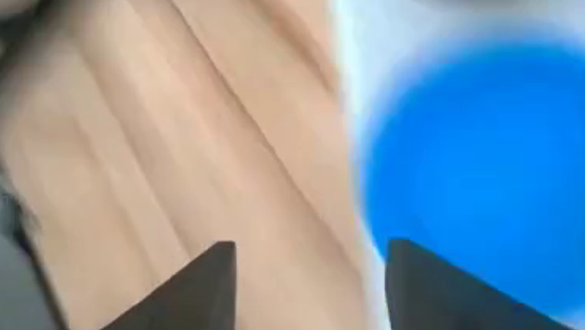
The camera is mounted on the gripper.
**Depth estimate for pixel (33, 270), please. I need it in mm.**
I'd estimate 621 millimeters.

**Please compare pixel (361, 97) and pixel (478, 169) and say which is nearer to the camera.**
Pixel (478, 169) is closer.

**Along the camera's depth axis, how much farther is pixel (227, 209) than pixel (423, 234) in mm?**
It's 265 millimeters farther away.

**What's the z-distance of pixel (365, 2) from the camera in mm?**
It's about 306 millimeters away.

**Estimate how far from the lens pixel (164, 24) is. I need it in mm.**
Approximately 560 millimeters.

**If I drew a straight line from pixel (33, 270) to pixel (365, 2), how long would it be in mm?**
My estimate is 537 millimeters.

**Length of the straight line joining pixel (361, 97) and pixel (227, 209) in mm?**
It's about 238 millimeters.

**need distance pixel (164, 24) to pixel (478, 169)
I need it in mm.**
I get 429 millimeters.

